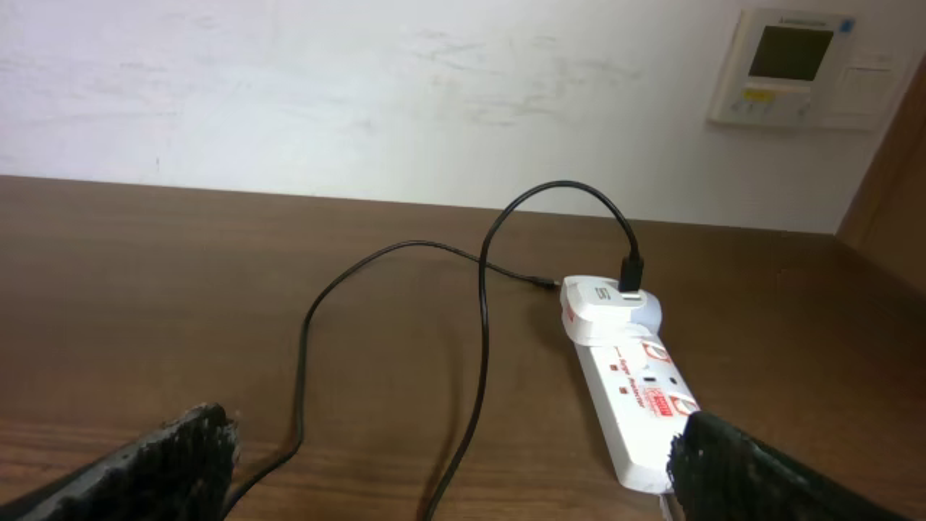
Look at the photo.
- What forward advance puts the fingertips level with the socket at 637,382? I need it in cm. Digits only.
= 18.8
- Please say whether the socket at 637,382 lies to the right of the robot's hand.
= Yep.
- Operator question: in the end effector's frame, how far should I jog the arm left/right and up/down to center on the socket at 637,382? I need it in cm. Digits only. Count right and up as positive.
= (12.2, -14.0)
